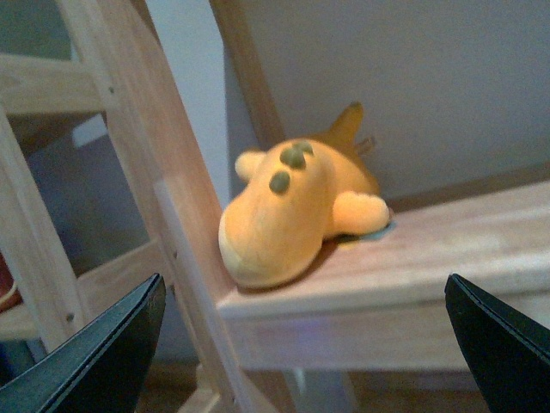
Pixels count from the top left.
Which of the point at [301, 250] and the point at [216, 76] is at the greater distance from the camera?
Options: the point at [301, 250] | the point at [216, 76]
the point at [216, 76]
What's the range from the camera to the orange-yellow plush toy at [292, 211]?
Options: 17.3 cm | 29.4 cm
29.4 cm
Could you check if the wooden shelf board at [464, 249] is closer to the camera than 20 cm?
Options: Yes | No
No
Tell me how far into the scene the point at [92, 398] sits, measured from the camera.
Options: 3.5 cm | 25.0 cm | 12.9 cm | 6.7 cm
6.7 cm
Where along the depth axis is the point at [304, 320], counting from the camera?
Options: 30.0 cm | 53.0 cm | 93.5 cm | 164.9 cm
30.0 cm
